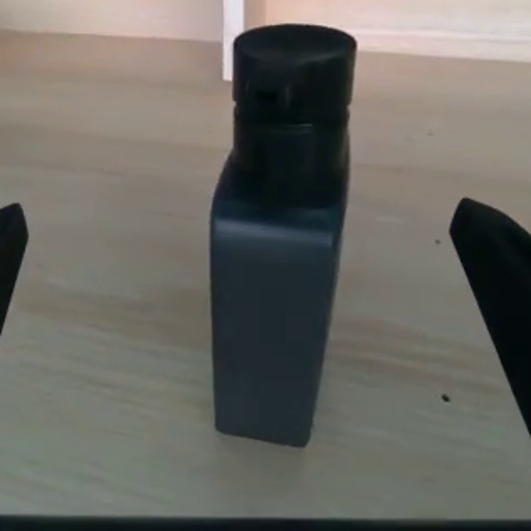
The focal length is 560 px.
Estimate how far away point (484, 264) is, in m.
0.106
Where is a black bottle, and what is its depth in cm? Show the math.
Location: (281, 189)
Edge pixels: (210, 224), (340, 240)
Apparent span = √((340 - 210)² + (240 - 224)²) = 131 px
True span ≈ 3.3 cm
Depth = focal length × true span / apparent span = 560 × 3.3 / 131 = 14.1 cm
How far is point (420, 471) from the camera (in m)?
0.201
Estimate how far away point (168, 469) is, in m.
0.205
